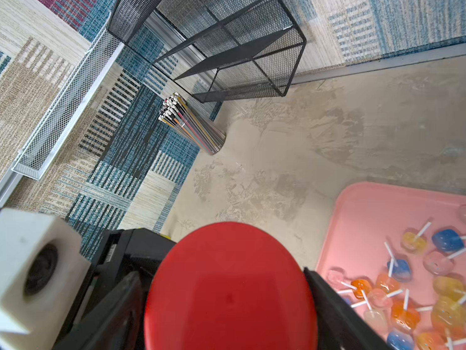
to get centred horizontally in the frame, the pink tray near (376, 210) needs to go left.
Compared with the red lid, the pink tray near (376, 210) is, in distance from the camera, farther.
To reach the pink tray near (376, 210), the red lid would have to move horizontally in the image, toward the right.
